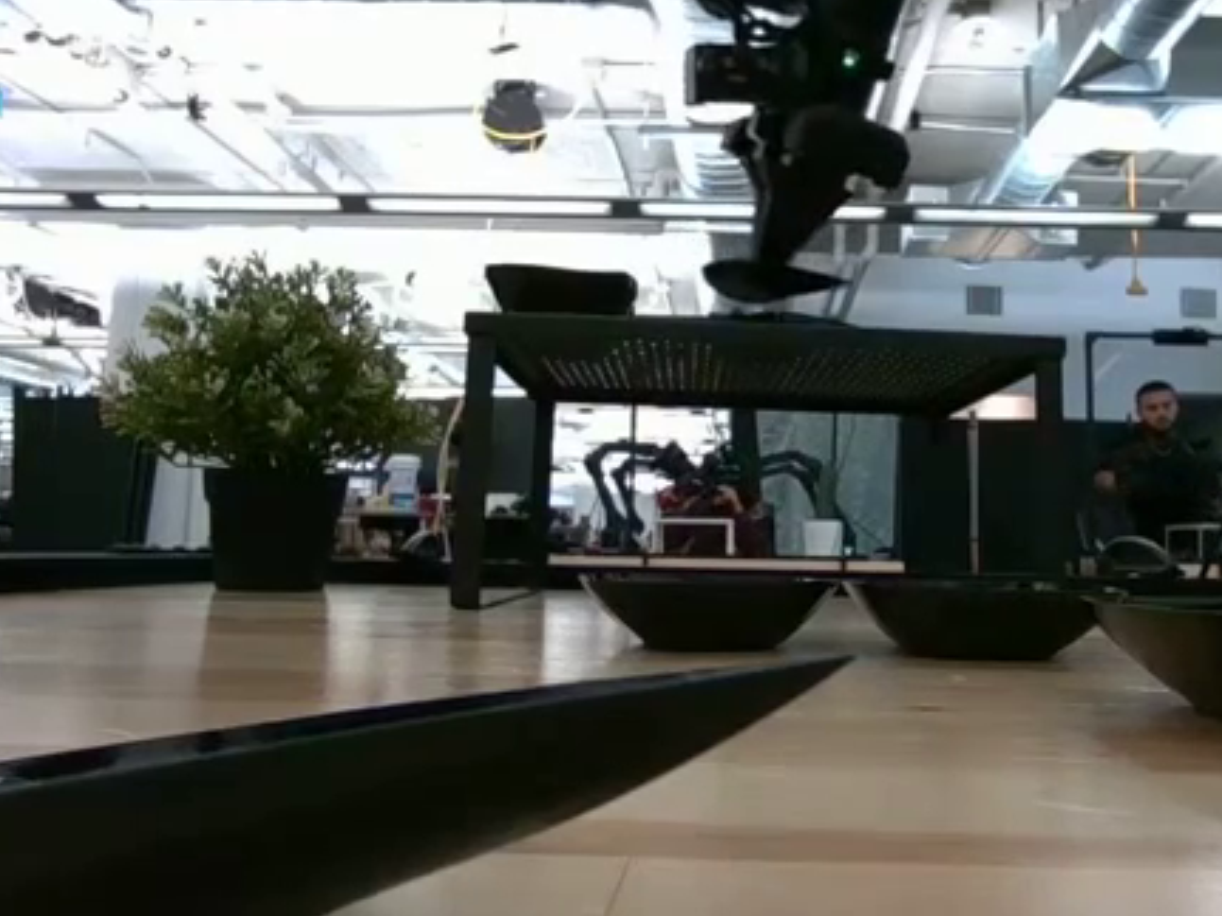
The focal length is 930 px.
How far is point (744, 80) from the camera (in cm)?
49.9
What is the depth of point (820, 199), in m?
0.55
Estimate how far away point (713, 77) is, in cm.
51.2
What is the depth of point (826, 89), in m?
0.53
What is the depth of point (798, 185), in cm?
55.1
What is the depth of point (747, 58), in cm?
49.6
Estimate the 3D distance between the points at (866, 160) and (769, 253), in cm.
10.3
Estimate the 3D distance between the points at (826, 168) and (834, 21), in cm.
8.0
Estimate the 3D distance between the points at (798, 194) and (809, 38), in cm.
8.5
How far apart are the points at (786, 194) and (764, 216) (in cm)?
1.9
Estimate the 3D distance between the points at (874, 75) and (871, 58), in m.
0.01
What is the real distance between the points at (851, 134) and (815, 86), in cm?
7.4
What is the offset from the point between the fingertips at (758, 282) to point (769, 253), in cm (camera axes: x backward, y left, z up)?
1.3, -0.7, 1.5
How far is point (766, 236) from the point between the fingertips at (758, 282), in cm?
3.1
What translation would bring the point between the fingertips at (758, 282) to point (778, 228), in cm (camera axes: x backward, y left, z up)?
2.1, -1.2, 2.8
